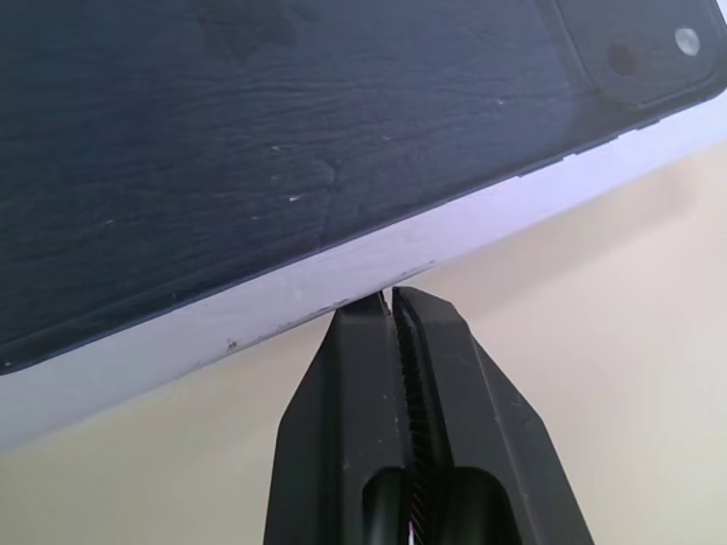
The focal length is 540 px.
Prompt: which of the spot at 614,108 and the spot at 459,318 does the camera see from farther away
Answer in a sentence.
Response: I'd go with the spot at 614,108.

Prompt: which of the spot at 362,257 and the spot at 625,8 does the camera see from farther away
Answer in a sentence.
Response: I'd go with the spot at 625,8.

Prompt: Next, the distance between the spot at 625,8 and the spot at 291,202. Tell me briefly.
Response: About 0.085 m.

